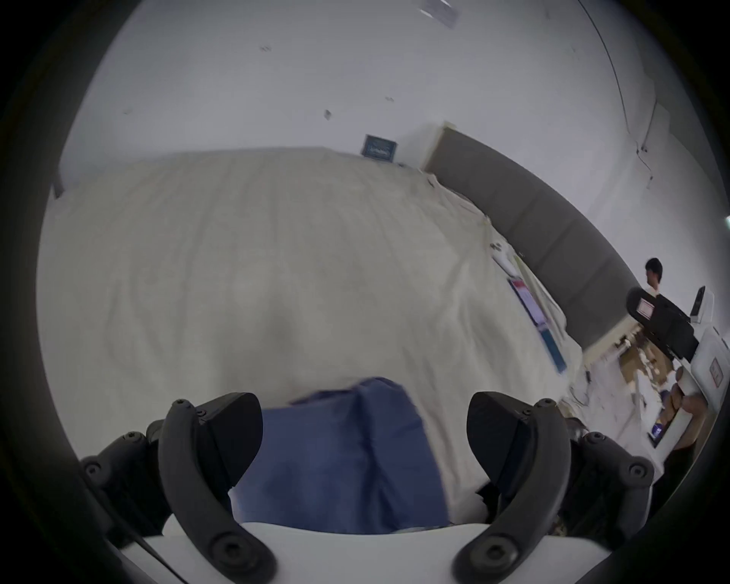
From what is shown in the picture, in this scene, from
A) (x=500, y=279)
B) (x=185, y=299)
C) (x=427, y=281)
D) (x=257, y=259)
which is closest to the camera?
(x=185, y=299)

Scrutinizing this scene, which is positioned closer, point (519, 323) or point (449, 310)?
point (449, 310)

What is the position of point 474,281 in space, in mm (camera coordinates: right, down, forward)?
(264, -27, 479)

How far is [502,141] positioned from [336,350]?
1.714 metres

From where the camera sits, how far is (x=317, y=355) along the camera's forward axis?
10.48 inches

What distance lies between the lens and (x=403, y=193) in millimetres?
686

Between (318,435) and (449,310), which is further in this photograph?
(449,310)

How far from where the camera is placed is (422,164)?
110.7cm

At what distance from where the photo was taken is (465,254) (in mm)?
540

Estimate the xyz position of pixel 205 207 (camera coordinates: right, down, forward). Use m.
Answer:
(-0.352, -0.188, 0.364)

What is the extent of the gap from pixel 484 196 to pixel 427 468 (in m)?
0.906

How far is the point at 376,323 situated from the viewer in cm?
32.8

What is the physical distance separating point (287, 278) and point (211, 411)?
28.2 centimetres

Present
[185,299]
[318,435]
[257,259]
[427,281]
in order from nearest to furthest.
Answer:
[318,435] → [185,299] → [257,259] → [427,281]

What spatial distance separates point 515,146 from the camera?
1.108 meters

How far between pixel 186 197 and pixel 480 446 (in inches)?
25.23

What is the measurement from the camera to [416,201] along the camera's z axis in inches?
26.48

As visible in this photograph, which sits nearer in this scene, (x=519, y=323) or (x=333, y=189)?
(x=519, y=323)

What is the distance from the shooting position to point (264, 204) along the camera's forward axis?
42.6 cm

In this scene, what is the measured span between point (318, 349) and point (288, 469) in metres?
0.154

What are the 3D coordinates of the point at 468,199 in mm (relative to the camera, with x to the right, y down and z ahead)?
(447, -404, 809)

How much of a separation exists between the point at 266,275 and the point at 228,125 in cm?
86.7

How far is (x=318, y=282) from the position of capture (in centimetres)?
34.0
